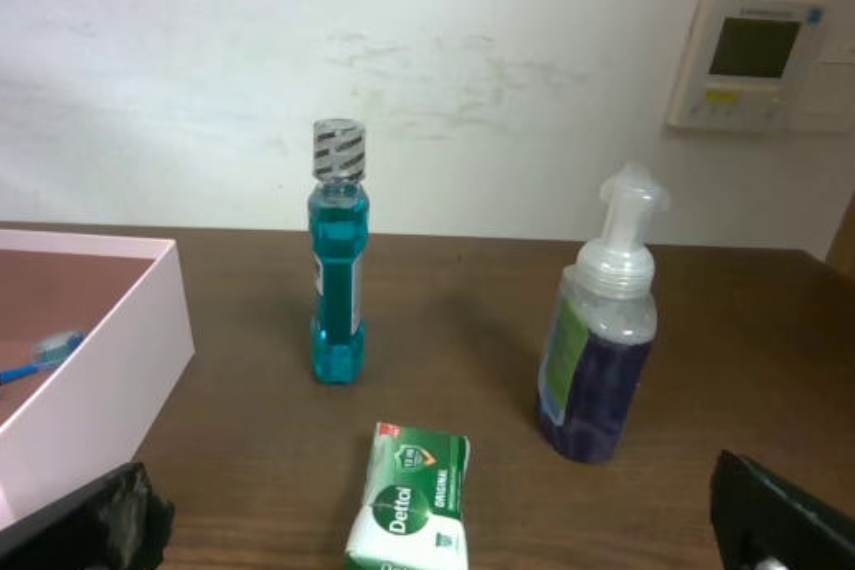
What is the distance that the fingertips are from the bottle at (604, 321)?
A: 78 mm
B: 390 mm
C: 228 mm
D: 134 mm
C: 228 mm
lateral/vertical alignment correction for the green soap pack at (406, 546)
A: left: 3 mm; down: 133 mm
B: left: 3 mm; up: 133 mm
A: left: 3 mm; down: 133 mm
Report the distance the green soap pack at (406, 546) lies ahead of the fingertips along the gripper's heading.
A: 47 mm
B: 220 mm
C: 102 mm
C: 102 mm
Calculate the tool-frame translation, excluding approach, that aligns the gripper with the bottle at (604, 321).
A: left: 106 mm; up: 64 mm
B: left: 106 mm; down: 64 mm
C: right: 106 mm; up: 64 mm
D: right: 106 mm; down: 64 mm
D: right: 106 mm; down: 64 mm
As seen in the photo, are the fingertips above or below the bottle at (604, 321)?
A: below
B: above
A: below
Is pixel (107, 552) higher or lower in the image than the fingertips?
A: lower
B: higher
A: lower
